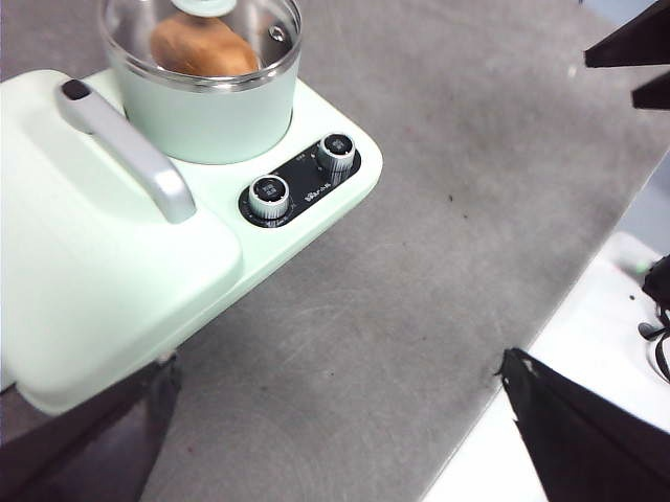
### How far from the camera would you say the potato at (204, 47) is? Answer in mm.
376 millimetres.

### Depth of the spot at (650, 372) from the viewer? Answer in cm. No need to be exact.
44 centimetres.

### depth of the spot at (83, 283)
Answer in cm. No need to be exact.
31 centimetres.

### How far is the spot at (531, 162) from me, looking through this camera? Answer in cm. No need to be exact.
57 centimetres.

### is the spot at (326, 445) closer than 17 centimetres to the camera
No.

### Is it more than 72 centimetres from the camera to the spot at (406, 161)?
No.

